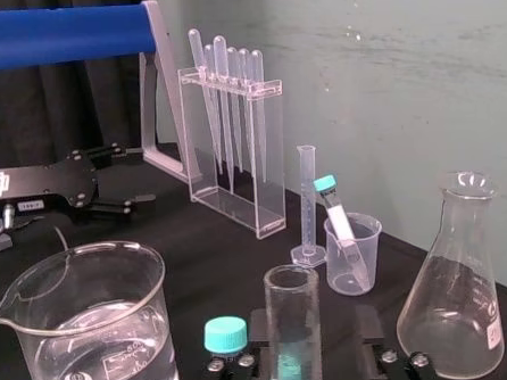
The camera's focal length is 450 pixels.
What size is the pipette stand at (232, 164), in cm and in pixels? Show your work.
Actual size ≈ 18.4 cm
Opposite edges: (230, 78), (234, 219)
Size in pixels = √((234 - 230)² + (219 - 78)²) = 141 px
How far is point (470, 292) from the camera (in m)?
0.33
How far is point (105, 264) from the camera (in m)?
0.31
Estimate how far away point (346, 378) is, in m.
0.35
